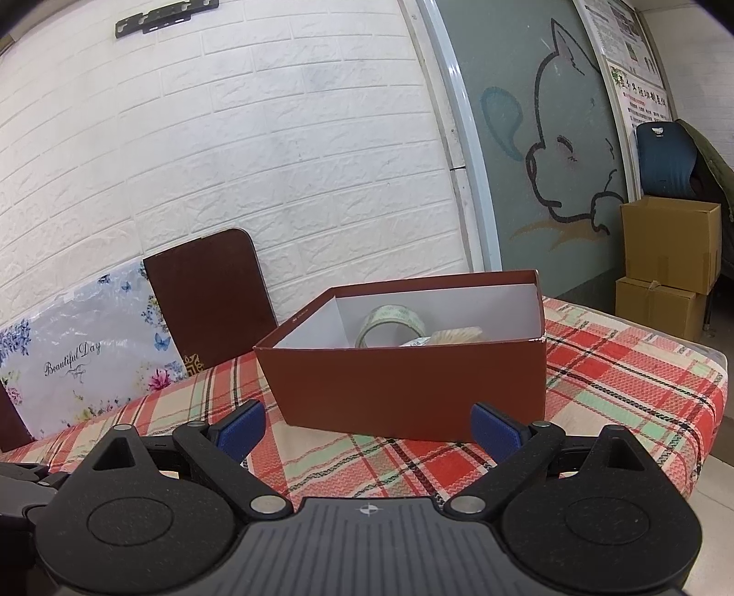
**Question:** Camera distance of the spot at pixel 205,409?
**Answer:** Around 44.7 centimetres.

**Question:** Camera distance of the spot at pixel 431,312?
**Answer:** Around 43.1 centimetres.

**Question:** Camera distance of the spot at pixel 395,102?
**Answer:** Around 63.9 centimetres.

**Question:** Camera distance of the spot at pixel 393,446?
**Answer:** Around 30.3 centimetres.

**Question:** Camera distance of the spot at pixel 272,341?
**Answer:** Around 36.8 centimetres.

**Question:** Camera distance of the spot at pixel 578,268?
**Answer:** Around 96.3 centimetres.

